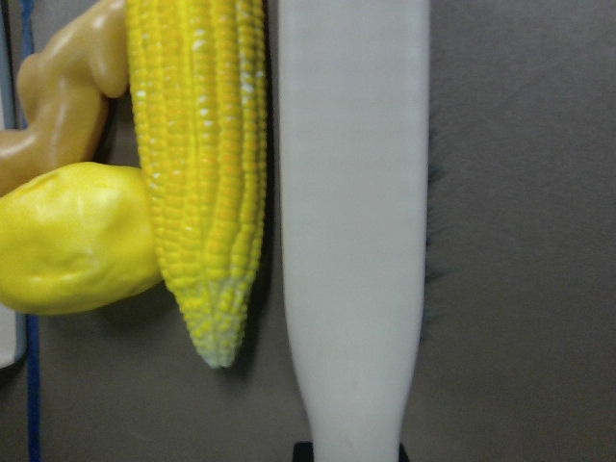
The distance from the camera to the spot at pixel (244, 166) is 17 centimeters.
The distance from the camera to the spot at pixel (169, 261) is 17 centimeters.
The spot at pixel (399, 34) lies at roughly 10 centimeters from the camera.
Seen from the camera, the spot at pixel (130, 100) lies at a depth of 21 centimeters.
